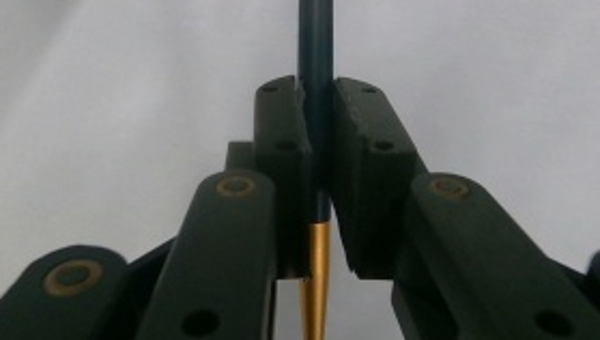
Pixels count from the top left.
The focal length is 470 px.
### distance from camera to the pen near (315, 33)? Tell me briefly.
Relative to the camera, the pen near (315, 33) sits at a depth of 11.1 cm.

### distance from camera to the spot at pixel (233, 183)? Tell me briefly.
Relative to the camera, the spot at pixel (233, 183) sits at a depth of 7.9 cm.

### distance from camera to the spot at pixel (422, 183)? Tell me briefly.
Relative to the camera, the spot at pixel (422, 183) sits at a depth of 7.9 cm.

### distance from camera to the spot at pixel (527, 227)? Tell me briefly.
Relative to the camera, the spot at pixel (527, 227) sits at a depth of 15.2 cm.

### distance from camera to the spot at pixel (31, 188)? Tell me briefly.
Relative to the camera, the spot at pixel (31, 188) sits at a depth of 12.6 cm.

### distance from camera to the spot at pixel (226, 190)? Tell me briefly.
Relative to the camera, the spot at pixel (226, 190) sits at a depth of 7.7 cm.

